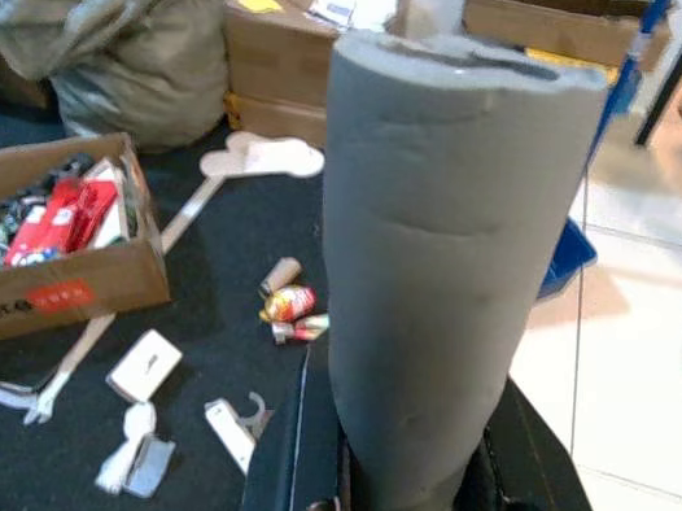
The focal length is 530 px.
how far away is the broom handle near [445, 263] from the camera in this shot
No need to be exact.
around 5 centimetres
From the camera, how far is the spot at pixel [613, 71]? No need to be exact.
around 111 centimetres
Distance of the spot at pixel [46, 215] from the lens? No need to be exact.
around 98 centimetres
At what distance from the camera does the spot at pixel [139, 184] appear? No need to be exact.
around 99 centimetres
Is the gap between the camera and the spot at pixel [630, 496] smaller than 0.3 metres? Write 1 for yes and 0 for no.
0
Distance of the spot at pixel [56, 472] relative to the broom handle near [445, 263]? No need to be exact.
around 94 centimetres
